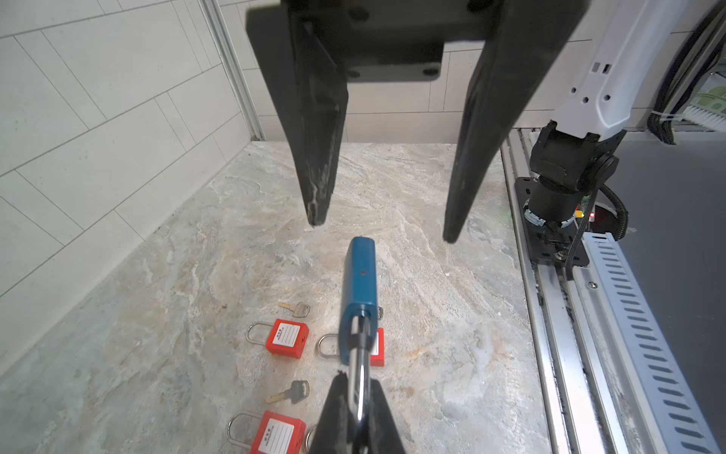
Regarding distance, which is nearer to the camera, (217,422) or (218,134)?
(217,422)

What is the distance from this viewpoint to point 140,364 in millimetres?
361

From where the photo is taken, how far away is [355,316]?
0.095 m

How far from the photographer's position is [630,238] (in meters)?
0.384

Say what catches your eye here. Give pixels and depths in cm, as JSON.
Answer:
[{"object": "blue lock", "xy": [359, 290], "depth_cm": 10.0}]

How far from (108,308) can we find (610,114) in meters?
0.771

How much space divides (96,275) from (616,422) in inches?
31.78

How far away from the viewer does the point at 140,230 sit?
564mm

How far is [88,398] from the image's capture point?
0.339 metres

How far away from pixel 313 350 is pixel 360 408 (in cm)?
28.9

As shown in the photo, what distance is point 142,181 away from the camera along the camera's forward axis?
0.559 meters

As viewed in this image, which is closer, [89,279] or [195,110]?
[89,279]

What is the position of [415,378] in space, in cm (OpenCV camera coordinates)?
(7.8, 15.3, 30.2)

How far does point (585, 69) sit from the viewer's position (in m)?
0.289

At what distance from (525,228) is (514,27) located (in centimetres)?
42.7

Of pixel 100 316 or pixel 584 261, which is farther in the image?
pixel 100 316

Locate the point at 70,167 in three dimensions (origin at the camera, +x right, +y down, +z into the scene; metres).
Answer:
(-0.495, -0.125, 0.449)

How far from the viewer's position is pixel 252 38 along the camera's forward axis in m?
0.091
